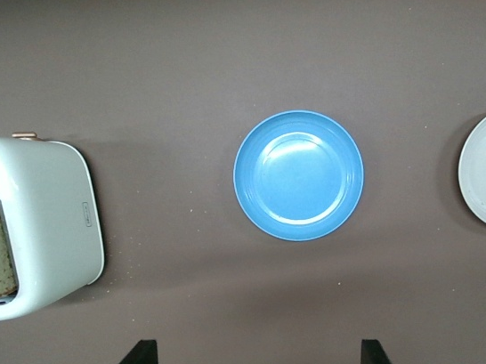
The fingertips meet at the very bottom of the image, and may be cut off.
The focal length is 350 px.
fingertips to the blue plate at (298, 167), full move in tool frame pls 35 millimetres right; 105 millimetres up; 389 millimetres forward
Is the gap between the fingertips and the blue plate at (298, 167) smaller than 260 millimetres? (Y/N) N
